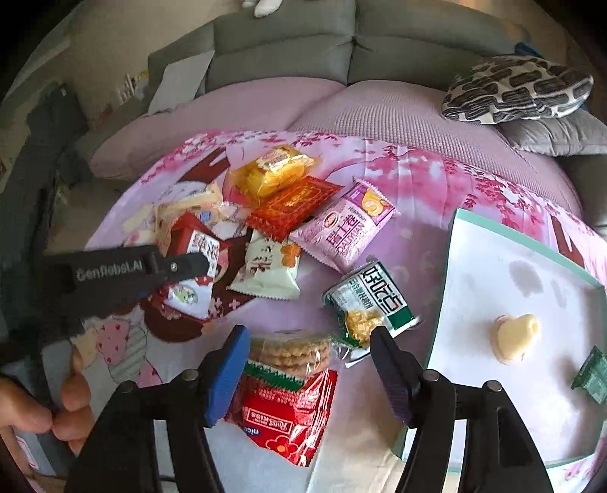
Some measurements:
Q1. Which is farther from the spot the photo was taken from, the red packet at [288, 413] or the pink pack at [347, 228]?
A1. pink pack

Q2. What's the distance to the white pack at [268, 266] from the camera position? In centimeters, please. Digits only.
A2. 20.8

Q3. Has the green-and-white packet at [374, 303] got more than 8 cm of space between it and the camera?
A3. Yes.

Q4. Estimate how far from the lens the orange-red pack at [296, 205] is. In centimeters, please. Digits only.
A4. 24.9

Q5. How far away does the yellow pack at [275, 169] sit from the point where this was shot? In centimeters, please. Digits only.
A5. 25.9

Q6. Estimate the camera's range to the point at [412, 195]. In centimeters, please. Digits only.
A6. 25.8

